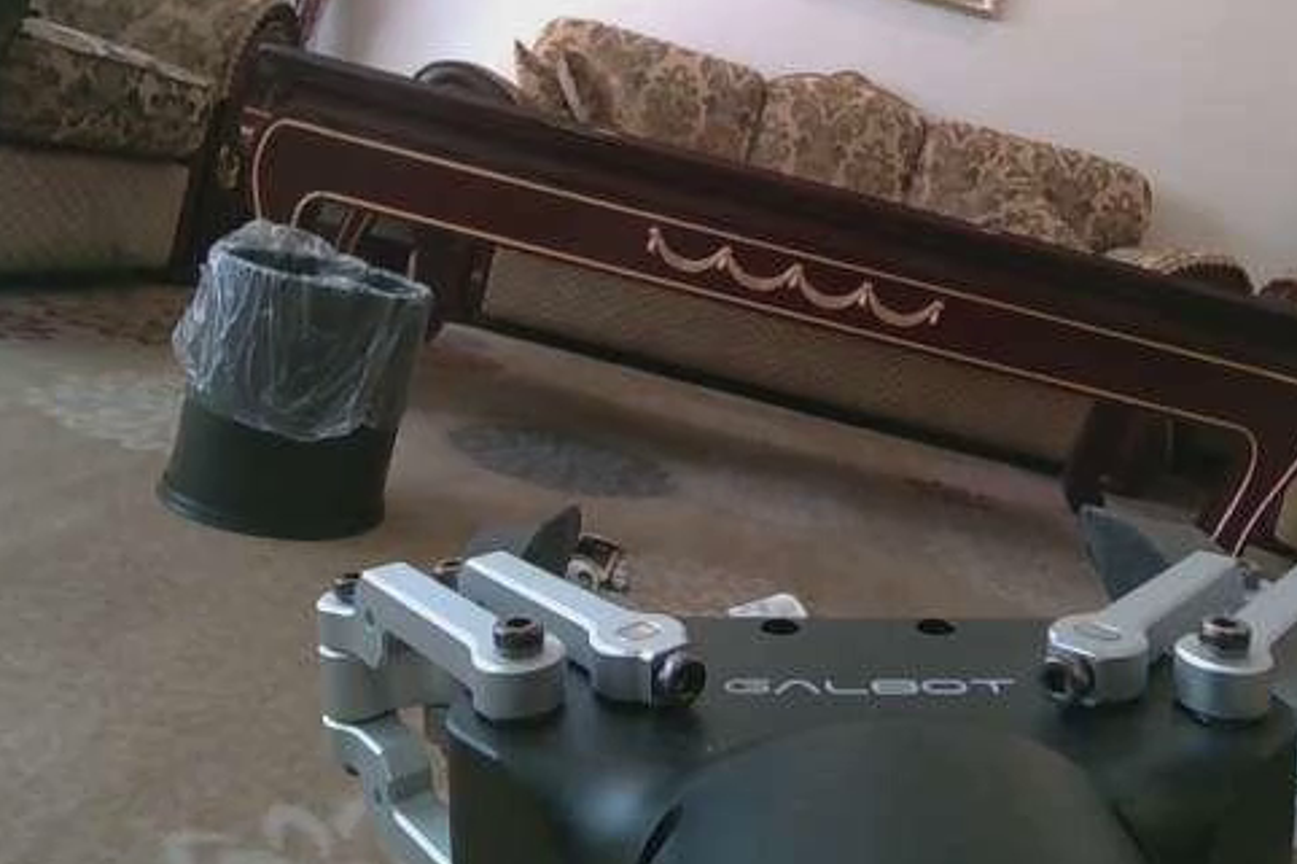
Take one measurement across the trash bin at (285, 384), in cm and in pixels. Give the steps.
Real span ≈ 21.8 cm
Edges: (179, 360), (402, 411)
Span in pixels = √((402 − 179)² + (411 − 360)²) = 229 px
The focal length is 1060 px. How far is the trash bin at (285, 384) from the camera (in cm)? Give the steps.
Distance = focal length × real span / span in pixels = 1060 × 21.8 / 229 = 100.9 cm
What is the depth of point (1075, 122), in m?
3.615
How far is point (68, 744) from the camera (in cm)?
63.3
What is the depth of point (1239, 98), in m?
3.609
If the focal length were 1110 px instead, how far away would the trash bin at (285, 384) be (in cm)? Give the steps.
Distance = focal length × real span / span in pixels = 1110 × 21.8 / 229 = 105.7 cm
